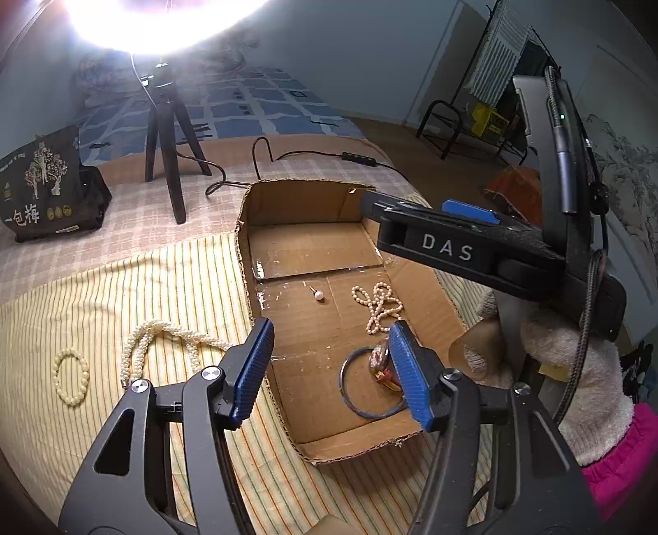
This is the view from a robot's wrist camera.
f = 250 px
the tripod seen at (169,136) range from camera: 9.2 in
the shallow cardboard box seen at (288,202) depth value: 11.5 in
range to the pearl stud seen at (319,294): 10.3 in
the spot at pixel (341,272) depth: 11.3 in
lens-to-spot at pixel (287,399) distance: 7.4 in
the spot at pixel (446,189) depth value: 52.1 in
